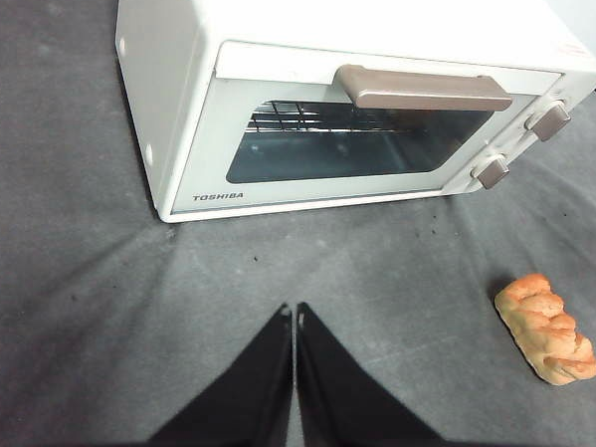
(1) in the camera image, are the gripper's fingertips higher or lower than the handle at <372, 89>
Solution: In the camera image, the gripper's fingertips appear lower than the handle at <372, 89>.
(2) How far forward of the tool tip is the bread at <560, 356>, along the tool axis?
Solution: Around 22.8 cm to go.
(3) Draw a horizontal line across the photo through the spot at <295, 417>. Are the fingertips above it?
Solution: Yes.
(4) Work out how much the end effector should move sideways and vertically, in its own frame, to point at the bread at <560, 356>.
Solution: Move 23.6 cm to the right and 19.5 cm down.
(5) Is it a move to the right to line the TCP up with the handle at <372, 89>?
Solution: Yes.
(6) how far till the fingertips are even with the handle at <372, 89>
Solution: Close to 16.2 cm.
